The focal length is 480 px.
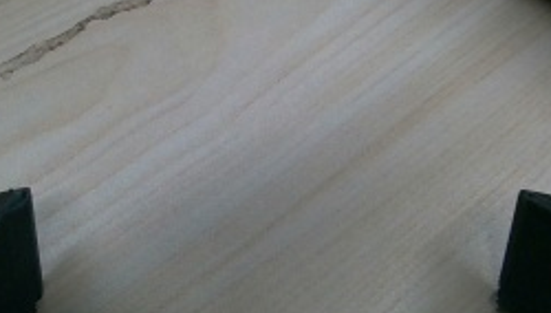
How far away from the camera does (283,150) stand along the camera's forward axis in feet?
0.38

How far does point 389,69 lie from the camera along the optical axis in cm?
13.1

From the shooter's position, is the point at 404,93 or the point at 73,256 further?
the point at 404,93

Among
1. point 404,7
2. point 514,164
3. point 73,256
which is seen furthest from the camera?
point 404,7

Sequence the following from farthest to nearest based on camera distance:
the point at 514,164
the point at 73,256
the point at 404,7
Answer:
the point at 404,7 → the point at 514,164 → the point at 73,256

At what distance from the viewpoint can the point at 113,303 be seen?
3.75 inches

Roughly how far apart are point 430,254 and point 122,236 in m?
0.07

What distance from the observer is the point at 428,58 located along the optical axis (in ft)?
0.44

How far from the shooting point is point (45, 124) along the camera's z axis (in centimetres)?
11.3

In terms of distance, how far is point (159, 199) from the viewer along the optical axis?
0.11 meters

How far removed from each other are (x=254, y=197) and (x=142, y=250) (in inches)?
1.09

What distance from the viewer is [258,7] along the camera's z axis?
0.449 feet

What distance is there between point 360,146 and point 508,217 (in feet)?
0.12

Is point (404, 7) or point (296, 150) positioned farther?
point (404, 7)

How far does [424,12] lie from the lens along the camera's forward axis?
0.465 feet

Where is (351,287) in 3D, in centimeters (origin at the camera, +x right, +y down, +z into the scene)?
(1.6, 2.8, 10.2)

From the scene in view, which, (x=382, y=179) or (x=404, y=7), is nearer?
(x=382, y=179)

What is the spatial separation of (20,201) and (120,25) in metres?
0.07

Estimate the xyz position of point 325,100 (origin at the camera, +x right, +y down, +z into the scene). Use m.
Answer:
(0.012, -0.014, 0.124)

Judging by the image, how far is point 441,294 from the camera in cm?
10.4

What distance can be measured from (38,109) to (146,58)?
0.03 meters

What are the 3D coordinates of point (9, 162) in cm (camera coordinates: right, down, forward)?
(-6.3, 0.1, 10.7)
